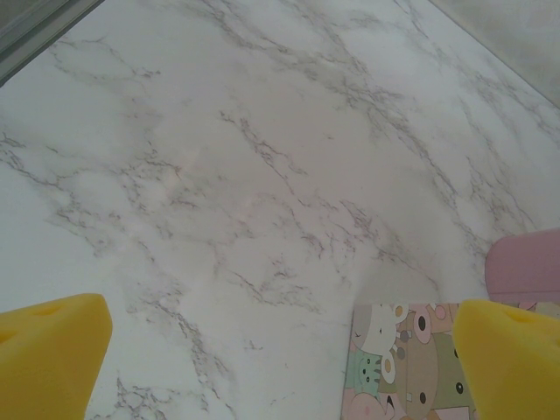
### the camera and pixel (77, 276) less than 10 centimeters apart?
no

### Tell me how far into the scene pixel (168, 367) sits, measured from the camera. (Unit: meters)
Maybe 0.246 meters.

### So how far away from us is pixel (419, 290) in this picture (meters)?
About 0.331 meters.

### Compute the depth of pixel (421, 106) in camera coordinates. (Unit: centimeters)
Estimated at 39.7 centimeters.

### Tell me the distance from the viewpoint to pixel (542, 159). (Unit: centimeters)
44.4 centimeters from the camera.

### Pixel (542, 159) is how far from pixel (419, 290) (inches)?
About 11.0 inches apart.

